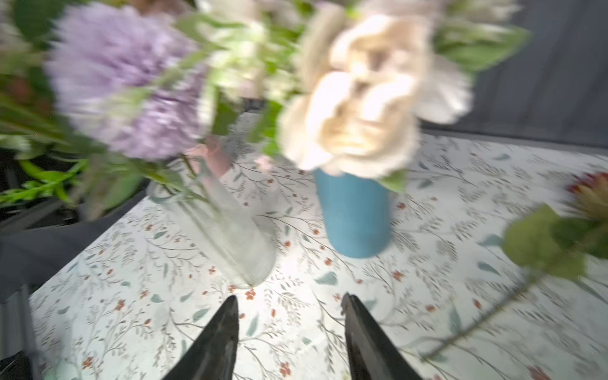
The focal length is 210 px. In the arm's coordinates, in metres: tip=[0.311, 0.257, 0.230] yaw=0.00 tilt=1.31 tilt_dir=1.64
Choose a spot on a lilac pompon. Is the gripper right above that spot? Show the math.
Lilac pompon: pixel (115, 50)
Going straight down, the gripper lands: below the picture
Gap right in the picture: about -0.044 m
Gap up in the picture: about 0.056 m
Picture right, in the arm's axes = (cos(yaw), sin(yaw)) = (cos(0.00), sin(0.00)) = (1.000, 0.000)
Picture up, in the arm's axes = (-sin(yaw), cos(yaw)) = (0.000, 1.000)
Move = gap right * picture right + gap up * picture up = -0.044 * (1.000, 0.000) + 0.056 * (0.000, 1.000) = (-0.044, 0.056) m
Target = tip + move = (0.311, 0.257) + (-0.044, 0.056) = (0.267, 0.313) m
Length of the move = sqrt((-0.044)^2 + 0.056^2) = 0.071 m
Lined up (within 0.02 m)? 0.071 >= 0.02, so no
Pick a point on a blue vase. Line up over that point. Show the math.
Blue vase: pixel (355, 201)
Going straight down, the gripper lands: below the picture
Gap right in the picture: about 0.052 m
Gap up in the picture: about 0.127 m
Picture right, in the arm's axes = (cos(yaw), sin(yaw)) = (cos(0.00), sin(0.00)) = (1.000, 0.000)
Picture up, in the arm's axes = (-sin(yaw), cos(yaw)) = (0.000, 1.000)
Move = gap right * picture right + gap up * picture up = 0.052 * (1.000, 0.000) + 0.127 * (0.000, 1.000) = (0.052, 0.127) m
Target = tip + move = (0.311, 0.257) + (0.052, 0.127) = (0.363, 0.384) m
Length of the move = sqrt(0.052^2 + 0.127^2) = 0.137 m
Lined up before the move (within 0.02 m)? 0.137 >= 0.02, so no
